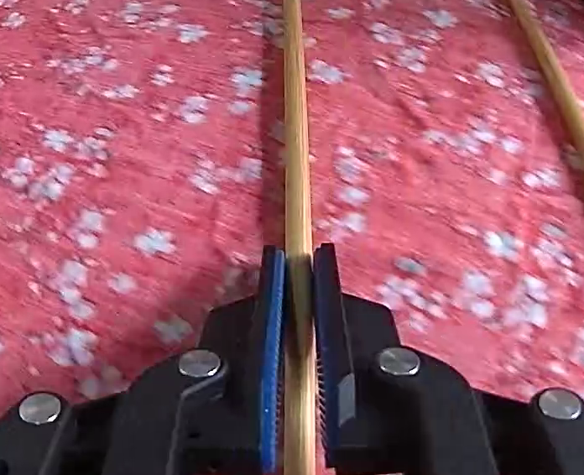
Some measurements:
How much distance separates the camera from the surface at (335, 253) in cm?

12.2cm

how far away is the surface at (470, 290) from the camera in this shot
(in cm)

12.8cm

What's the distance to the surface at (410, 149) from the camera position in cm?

15.0cm

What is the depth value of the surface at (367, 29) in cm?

17.6cm

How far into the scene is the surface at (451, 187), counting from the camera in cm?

14.3cm

